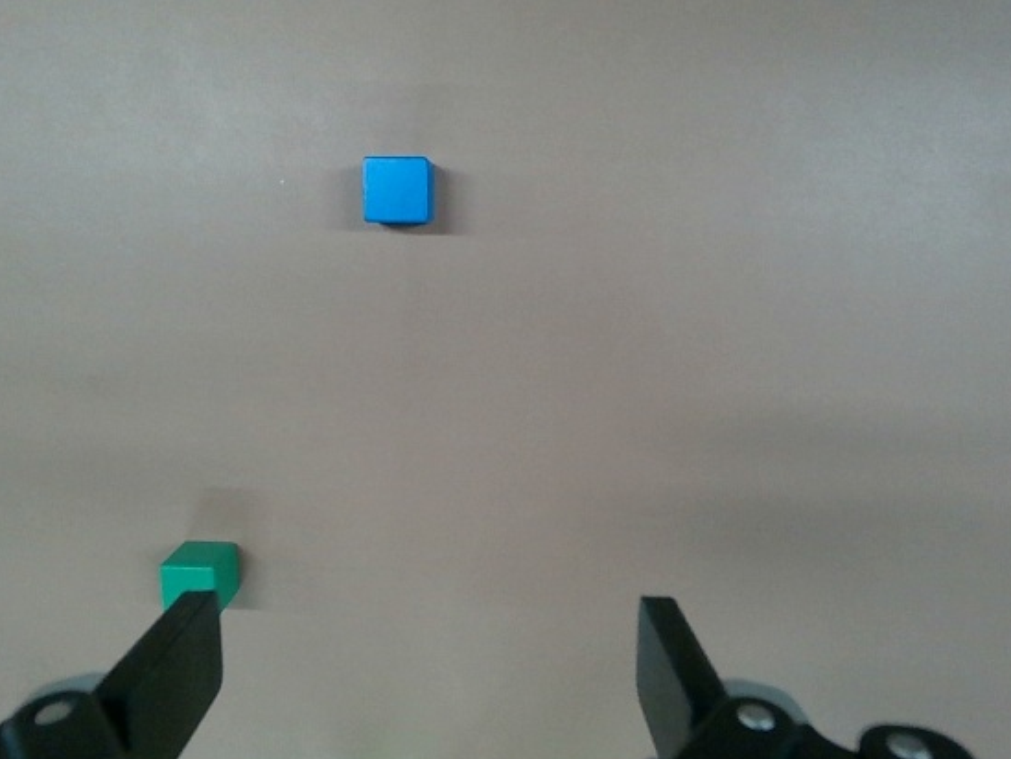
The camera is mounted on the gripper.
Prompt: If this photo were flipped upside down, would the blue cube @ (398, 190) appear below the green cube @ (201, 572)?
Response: yes

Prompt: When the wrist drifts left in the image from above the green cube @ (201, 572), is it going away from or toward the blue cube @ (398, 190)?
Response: away from

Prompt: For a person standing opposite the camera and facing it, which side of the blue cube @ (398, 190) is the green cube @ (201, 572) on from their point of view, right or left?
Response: right

